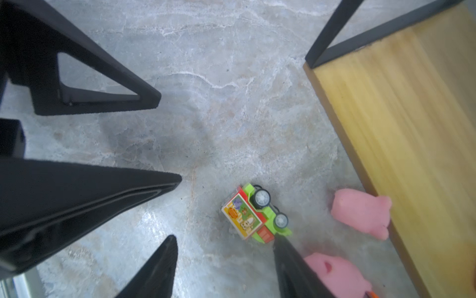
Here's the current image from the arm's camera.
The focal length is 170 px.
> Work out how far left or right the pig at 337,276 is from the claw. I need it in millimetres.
right: 87 millimetres
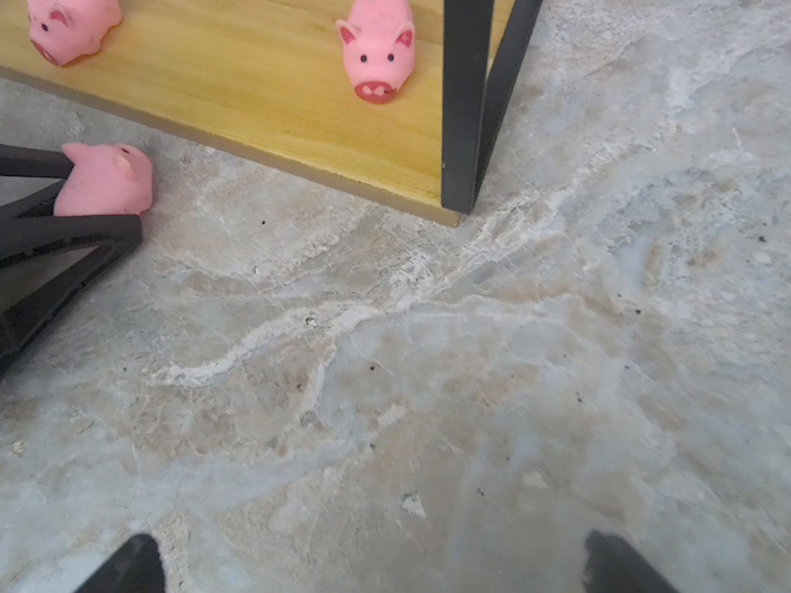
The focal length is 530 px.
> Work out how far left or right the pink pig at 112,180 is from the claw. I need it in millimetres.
left: 107 millimetres
